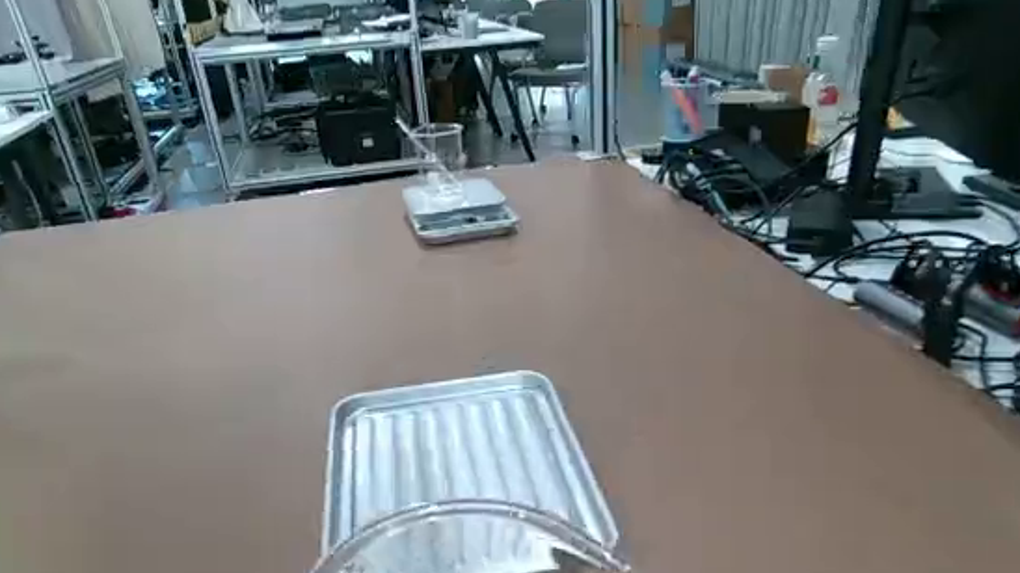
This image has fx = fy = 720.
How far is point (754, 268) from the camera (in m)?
0.889
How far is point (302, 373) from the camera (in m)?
0.731
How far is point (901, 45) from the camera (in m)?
1.005
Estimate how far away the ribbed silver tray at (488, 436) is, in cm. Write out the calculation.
Physical size ≈ 20.6 cm
Opposite edges: (329, 461), (586, 458)
Size in the image = √((586 - 329)² + (461 - 458)²) = 257 px
Distance from the camera = focal length · physical size / size in the image = 720 · 20.6 / 257 = 57.7 cm
